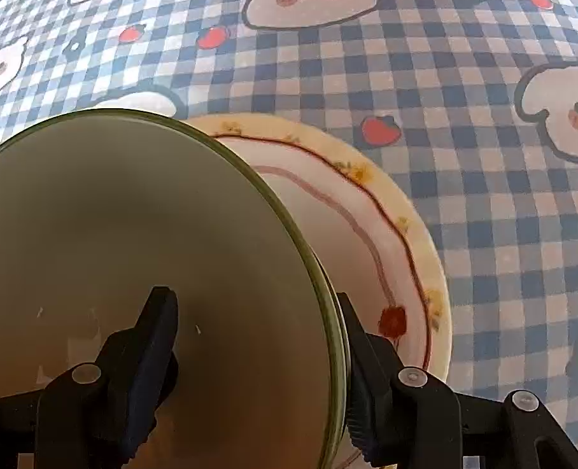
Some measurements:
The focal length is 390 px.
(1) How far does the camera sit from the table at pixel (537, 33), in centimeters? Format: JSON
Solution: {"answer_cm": 21.4}
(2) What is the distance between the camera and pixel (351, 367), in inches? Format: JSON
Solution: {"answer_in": 3.4}
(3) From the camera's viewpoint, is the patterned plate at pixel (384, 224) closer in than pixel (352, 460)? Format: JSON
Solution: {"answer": false}
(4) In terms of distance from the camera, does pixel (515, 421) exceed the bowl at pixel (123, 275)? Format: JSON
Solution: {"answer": false}
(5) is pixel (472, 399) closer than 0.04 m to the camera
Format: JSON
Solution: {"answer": false}
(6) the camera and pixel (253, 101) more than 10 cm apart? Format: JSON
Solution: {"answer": true}
